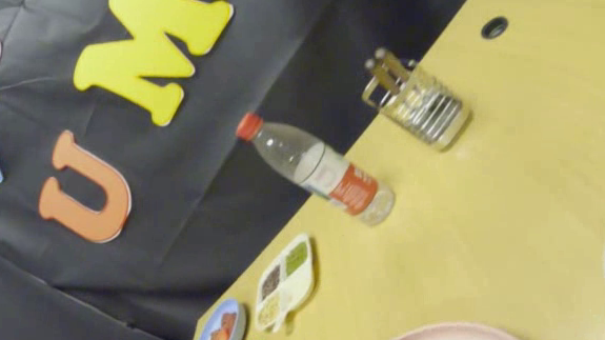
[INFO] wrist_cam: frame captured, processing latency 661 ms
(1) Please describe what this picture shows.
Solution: The picture shows a tilted view of a light-coloured table holding a bottle, a clear glass container, a divided dish and a plate of food, with a dark backdrop bearing large colourful letters behind it.
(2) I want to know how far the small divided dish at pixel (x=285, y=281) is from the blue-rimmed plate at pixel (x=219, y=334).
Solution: 24.1 cm
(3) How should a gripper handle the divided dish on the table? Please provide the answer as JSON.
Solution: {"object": "divided dish", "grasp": "hold firmly by the outer edge", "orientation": "keep level", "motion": "lift and move slowly", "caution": "avoid spilling the contents of the compartments"}
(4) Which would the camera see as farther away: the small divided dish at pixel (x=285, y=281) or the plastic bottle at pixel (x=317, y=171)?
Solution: the small divided dish
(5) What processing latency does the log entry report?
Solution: 661 ms
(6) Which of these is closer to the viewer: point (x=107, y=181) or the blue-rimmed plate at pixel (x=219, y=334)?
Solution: the blue-rimmed plate at pixel (x=219, y=334)
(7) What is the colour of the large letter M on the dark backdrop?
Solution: The letter M is yellow.
